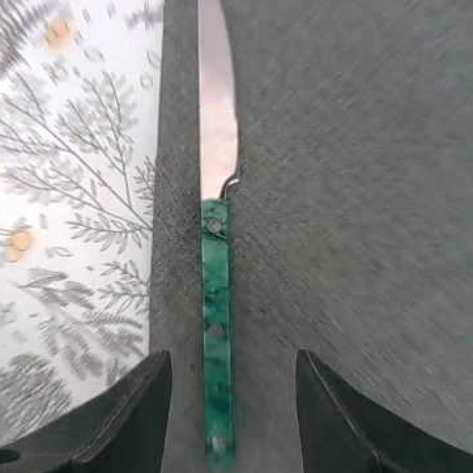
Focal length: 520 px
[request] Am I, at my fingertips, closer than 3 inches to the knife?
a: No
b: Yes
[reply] a: No
